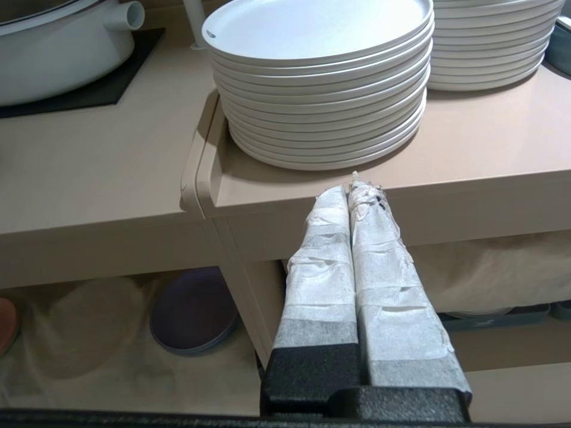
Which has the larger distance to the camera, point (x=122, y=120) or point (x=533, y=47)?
point (x=122, y=120)
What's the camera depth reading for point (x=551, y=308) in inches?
around 27.9 inches
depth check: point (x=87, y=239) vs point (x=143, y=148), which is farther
point (x=143, y=148)
